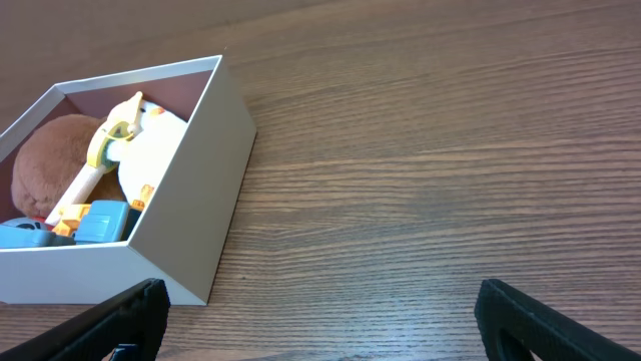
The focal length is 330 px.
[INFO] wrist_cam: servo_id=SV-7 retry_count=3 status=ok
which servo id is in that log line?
The servo id is SV-7.

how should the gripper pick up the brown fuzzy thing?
Come in from above and close gently around it, since it looks soft and will squash.

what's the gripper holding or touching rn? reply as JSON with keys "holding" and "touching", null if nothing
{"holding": null, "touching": null}

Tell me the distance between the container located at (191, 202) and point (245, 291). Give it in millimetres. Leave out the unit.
77

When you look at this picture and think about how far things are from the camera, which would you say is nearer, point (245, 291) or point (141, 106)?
point (245, 291)

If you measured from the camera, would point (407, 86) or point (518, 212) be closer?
point (518, 212)

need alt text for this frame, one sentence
An open box of toys sits at the left of a wooden surface, with two dark gripper fingers at the bottom edge.

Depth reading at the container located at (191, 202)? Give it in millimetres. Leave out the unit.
235

